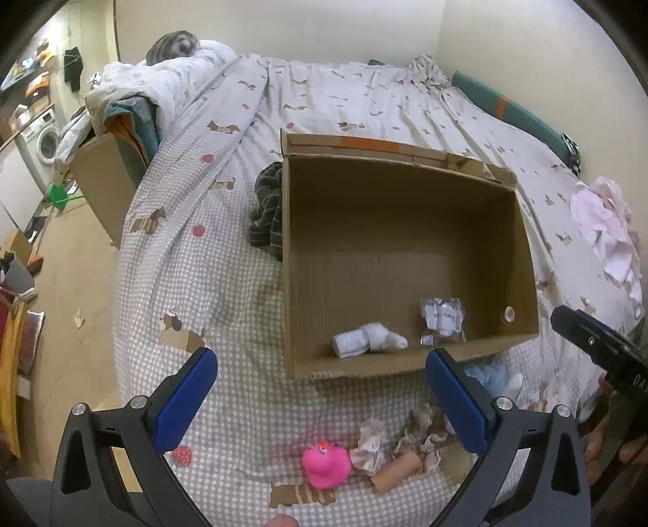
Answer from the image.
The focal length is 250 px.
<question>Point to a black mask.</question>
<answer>I don't see any black mask in this image.</answer>
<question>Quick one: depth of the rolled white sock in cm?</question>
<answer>Somewhere near 25.6 centimetres.</answer>
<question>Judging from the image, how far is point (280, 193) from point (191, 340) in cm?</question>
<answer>Just about 21.2 centimetres.</answer>
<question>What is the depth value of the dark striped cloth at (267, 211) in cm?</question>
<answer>Approximately 30.8 centimetres.</answer>
